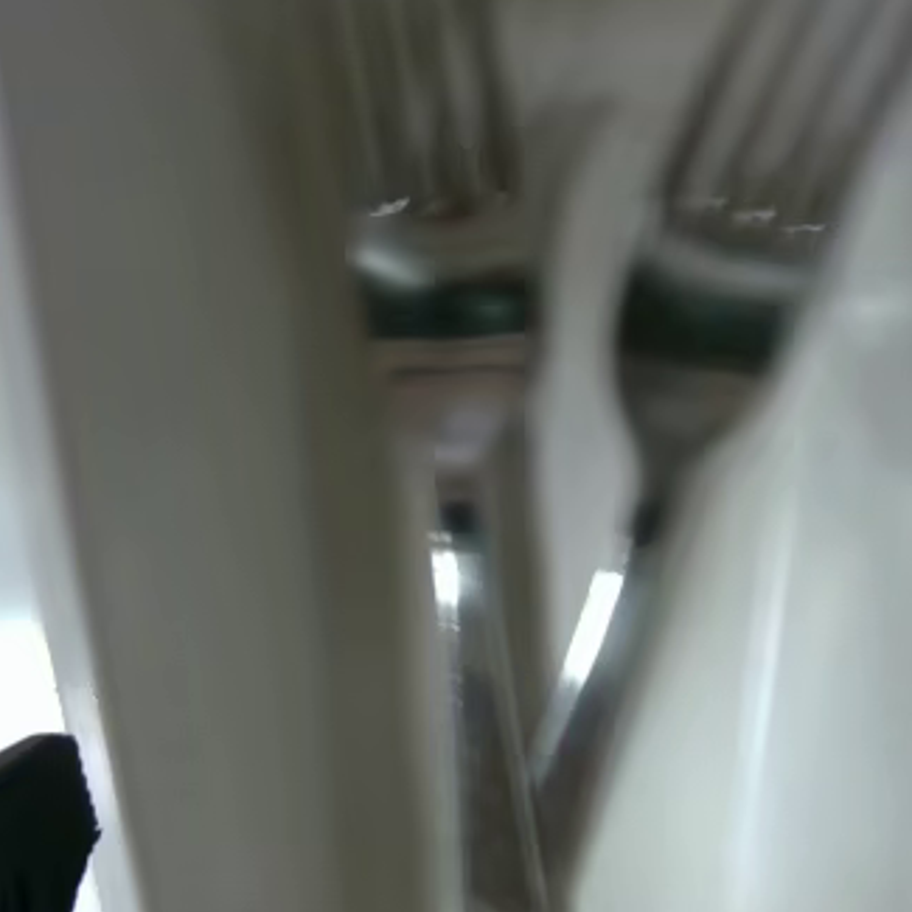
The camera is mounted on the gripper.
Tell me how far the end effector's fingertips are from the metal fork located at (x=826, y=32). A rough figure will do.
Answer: 0.10 m in a straight line.
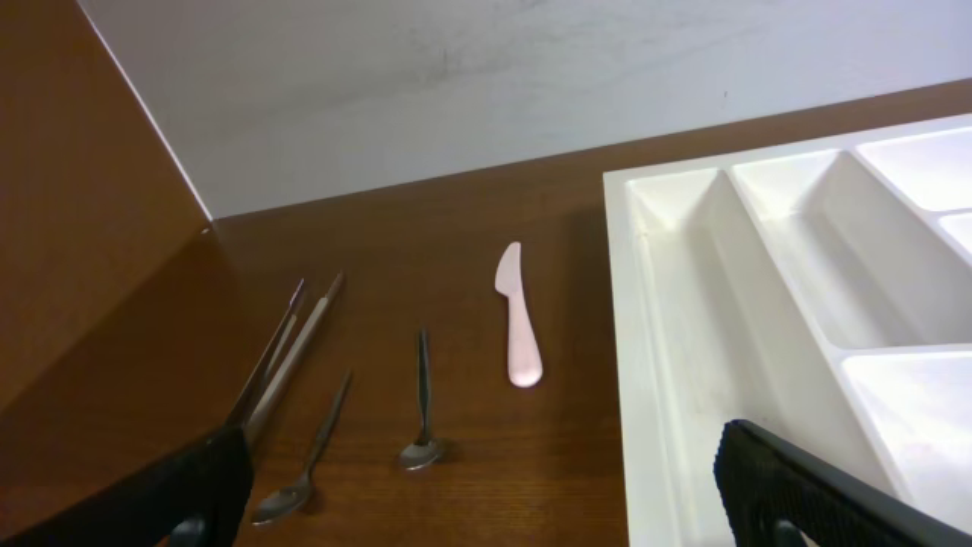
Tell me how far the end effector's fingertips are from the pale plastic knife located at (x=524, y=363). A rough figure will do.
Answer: 0.23 m in a straight line.
